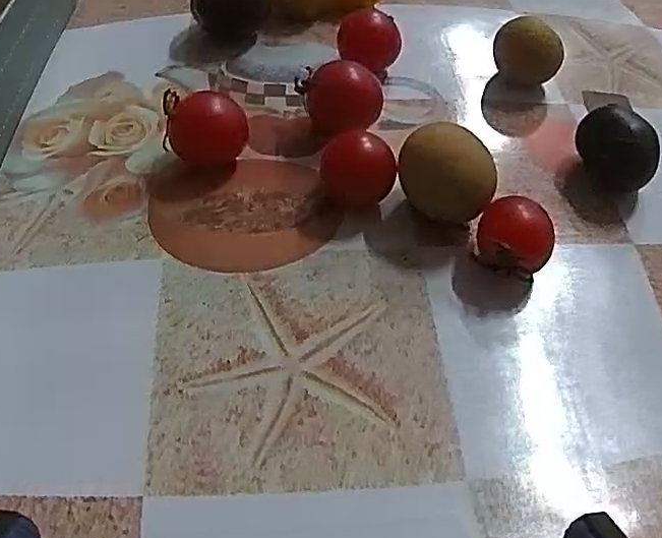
### From this vantage point, how far off is point <34, 165>?
17.8 cm

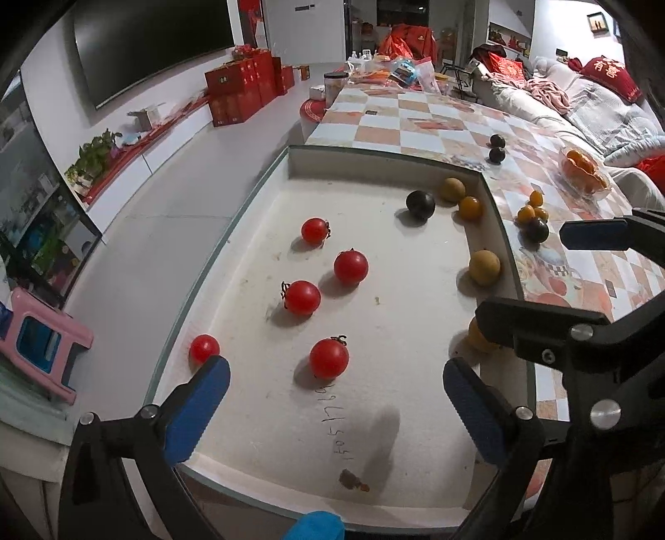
### From this vantage point, how far off is point <281, 169>?
24.1 cm

